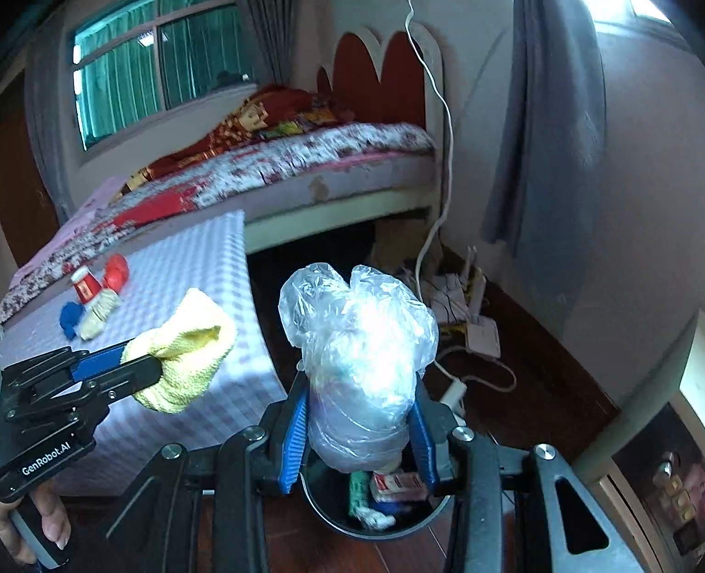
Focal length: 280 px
- What's the length of the vector from the checked table at (206, 276) to the red wad at (115, 269)?
A) 25.1 centimeters
B) 49.0 centimeters
- A
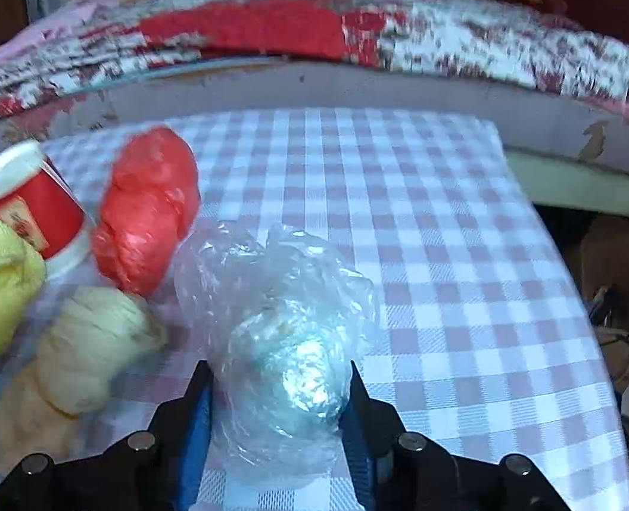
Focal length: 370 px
- What's the length of the vector from the pink checked table at (448, 255) to pixel (198, 402)?
A) 34.1 centimeters
B) 17.2 centimeters
- B
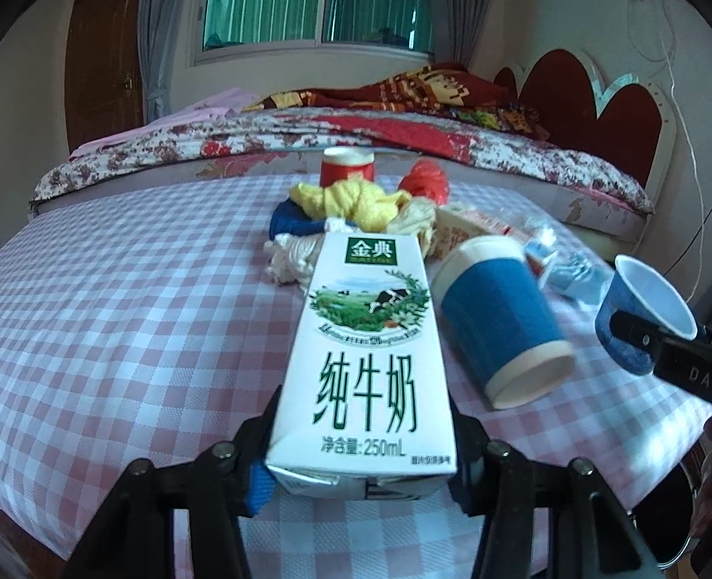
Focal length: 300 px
- What's the length of the vector from the checked tablecloth at (122, 333) to pixel (184, 307)?
A) 5.6 centimeters
B) 11.9 centimeters
C) 25.2 centimeters
- A
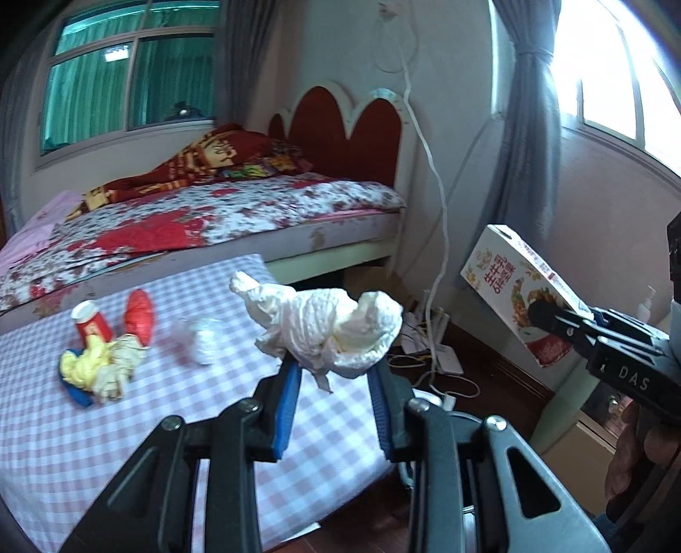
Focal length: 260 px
- What's the length of the vector from the crumpled white paper-towel wad at (328, 328) to pixel (500, 166)?
A) 158.4 centimeters
B) 321.6 centimeters
C) 38.4 centimeters
D) 78.0 centimeters
- D
